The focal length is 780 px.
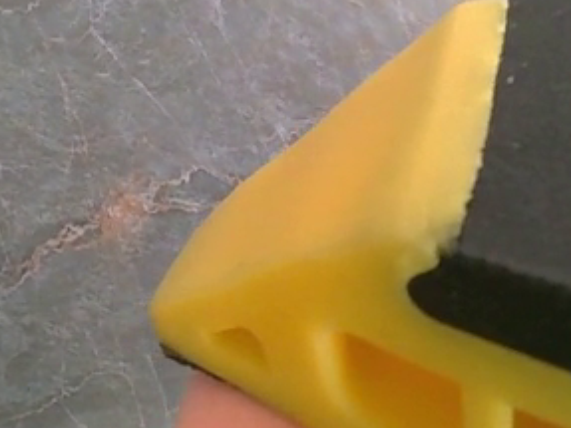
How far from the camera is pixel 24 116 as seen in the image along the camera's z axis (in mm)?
161

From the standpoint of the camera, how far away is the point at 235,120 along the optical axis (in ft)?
0.713

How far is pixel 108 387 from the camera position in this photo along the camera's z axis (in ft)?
0.522

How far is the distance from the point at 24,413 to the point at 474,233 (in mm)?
120

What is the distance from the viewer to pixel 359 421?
5.8cm

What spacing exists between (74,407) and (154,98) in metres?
0.078

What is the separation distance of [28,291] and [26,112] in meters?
0.038

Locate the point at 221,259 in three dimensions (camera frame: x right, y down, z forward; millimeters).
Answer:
(-5, 4, 65)

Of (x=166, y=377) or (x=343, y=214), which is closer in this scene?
(x=343, y=214)

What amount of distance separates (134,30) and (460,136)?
157 mm

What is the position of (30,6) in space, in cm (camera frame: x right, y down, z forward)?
(-5.5, -4.5, 17.0)

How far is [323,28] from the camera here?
272 mm

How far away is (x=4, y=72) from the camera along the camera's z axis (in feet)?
0.525

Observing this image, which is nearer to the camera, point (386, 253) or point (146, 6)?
point (386, 253)

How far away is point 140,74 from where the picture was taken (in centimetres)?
19.2

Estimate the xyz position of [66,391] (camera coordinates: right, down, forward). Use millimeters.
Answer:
(-42, 34, 151)

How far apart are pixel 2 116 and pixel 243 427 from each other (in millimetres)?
113

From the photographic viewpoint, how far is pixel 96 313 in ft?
0.530

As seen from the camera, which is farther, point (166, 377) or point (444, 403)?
point (166, 377)

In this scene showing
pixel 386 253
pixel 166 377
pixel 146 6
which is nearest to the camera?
pixel 386 253

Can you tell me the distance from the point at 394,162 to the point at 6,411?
0.113 m

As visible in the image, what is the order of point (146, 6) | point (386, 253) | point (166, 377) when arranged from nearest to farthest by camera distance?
point (386, 253) < point (166, 377) < point (146, 6)

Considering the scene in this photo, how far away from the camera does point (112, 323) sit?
164mm
